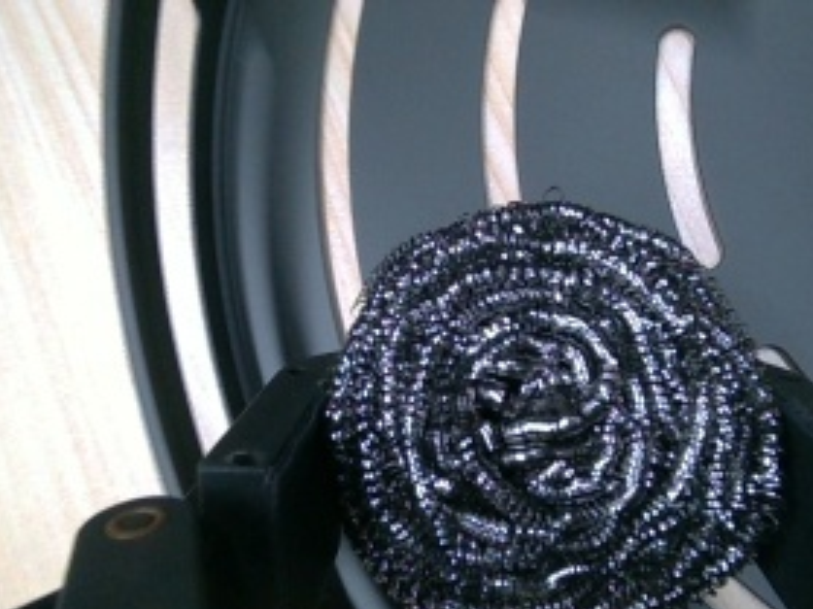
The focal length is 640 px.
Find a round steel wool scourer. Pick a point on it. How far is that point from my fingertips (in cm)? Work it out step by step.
Where the fingertips would meet: pixel (521, 386), depth: about 11.2 cm
Round steel wool scourer: pixel (555, 421), depth: about 7.0 cm
Forward = object depth - fingertip depth = 7.0 - 11.2 = -4.2 cm
Right of the fingertips: about 0.0 cm
Down from the fingertips: about 0.1 cm
Straight-line distance = sqrt(forward^2 + right^2 + down^2) = sqrt((-4.2)^2 + 0.0^2 + 0.1^2) = 4.2 cm
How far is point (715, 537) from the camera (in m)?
0.07
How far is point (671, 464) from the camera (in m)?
0.07
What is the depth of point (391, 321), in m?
0.07
